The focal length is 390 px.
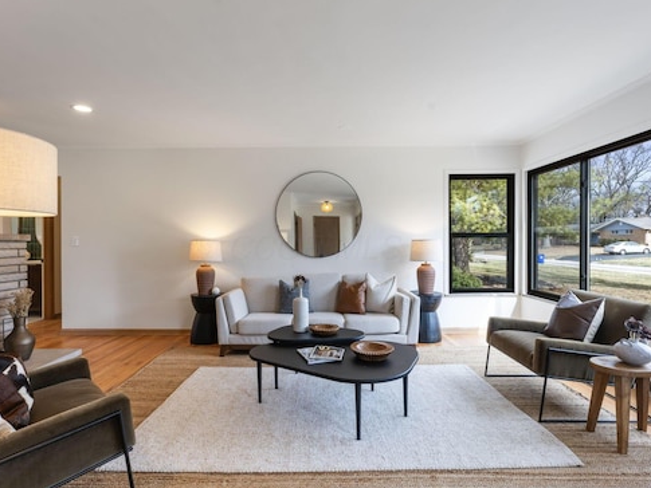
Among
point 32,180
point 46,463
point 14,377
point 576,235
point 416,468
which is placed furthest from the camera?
point 576,235

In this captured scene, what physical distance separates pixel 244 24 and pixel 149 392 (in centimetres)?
272

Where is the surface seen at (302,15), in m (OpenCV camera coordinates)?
(-0.13, -1.26, 2.12)

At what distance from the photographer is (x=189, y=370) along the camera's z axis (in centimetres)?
350

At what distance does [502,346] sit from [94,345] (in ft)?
14.0

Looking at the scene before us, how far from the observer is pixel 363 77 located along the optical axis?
290cm

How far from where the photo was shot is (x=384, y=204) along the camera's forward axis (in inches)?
194

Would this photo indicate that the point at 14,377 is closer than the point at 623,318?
Yes

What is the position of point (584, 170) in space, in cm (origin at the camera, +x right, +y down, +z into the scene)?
(262, -74, 399)

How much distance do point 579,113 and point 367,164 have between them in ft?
7.37

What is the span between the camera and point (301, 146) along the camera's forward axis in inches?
192

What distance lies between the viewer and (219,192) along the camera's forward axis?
485cm

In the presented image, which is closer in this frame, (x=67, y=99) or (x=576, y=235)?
(x=67, y=99)

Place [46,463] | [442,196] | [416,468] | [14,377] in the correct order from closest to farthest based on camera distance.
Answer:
1. [46,463]
2. [14,377]
3. [416,468]
4. [442,196]

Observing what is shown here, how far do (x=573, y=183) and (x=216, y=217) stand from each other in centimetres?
408

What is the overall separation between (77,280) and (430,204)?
4581 millimetres

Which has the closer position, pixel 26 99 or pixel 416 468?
pixel 416 468

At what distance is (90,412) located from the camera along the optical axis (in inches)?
59.2

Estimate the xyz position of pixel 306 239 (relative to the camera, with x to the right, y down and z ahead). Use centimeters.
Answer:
(-24, -6, 485)

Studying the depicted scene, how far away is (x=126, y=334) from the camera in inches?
188

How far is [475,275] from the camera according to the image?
5080mm

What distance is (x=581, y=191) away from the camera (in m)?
4.03

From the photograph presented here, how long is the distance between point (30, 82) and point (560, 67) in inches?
155
